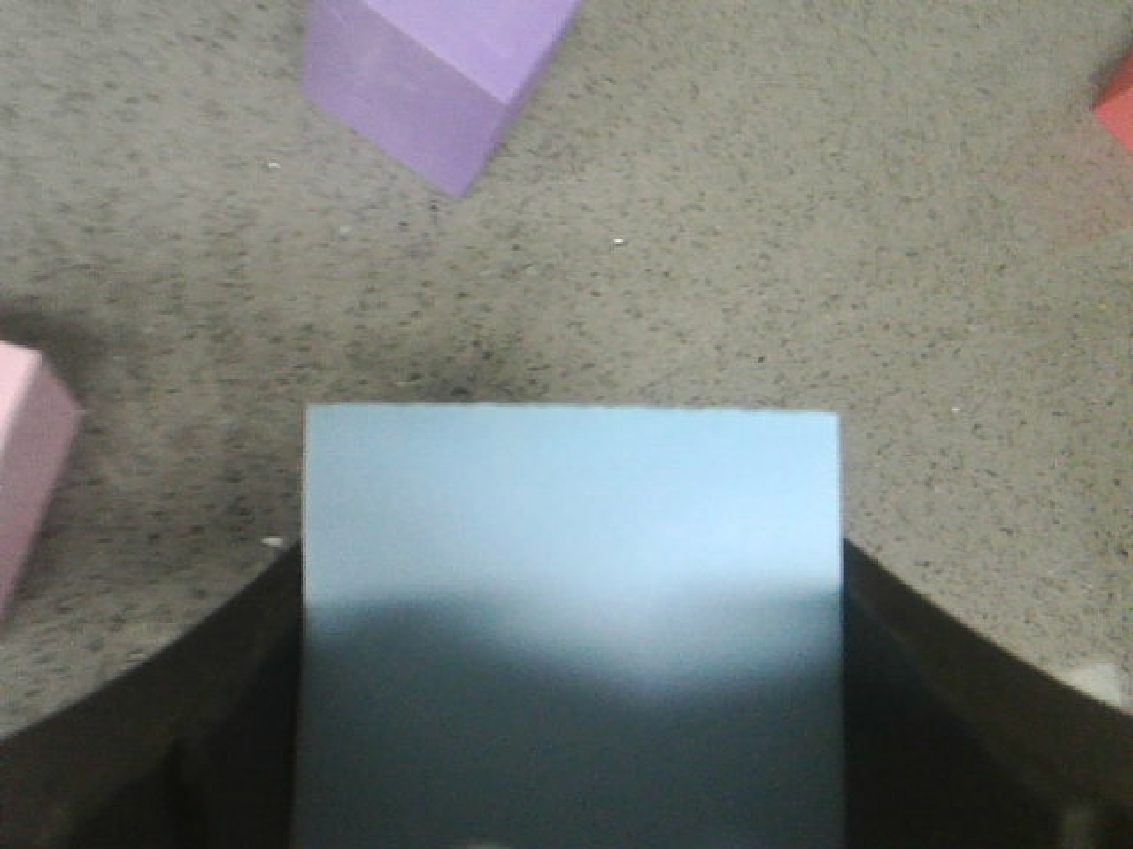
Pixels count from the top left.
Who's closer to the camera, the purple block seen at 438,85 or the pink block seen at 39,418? The pink block.
